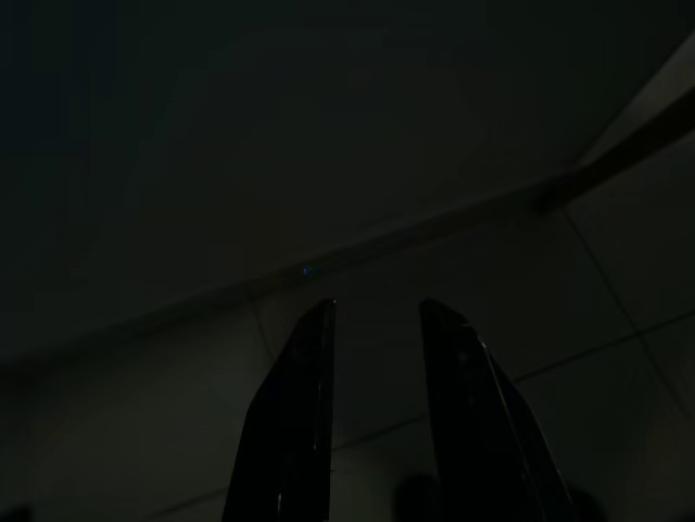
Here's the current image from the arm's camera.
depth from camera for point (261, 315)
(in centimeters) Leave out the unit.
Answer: 73.6
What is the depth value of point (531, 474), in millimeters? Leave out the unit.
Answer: 63
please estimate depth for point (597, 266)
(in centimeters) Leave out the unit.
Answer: 77.0
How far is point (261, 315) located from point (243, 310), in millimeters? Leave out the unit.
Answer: 33
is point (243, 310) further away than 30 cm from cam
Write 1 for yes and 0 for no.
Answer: 1
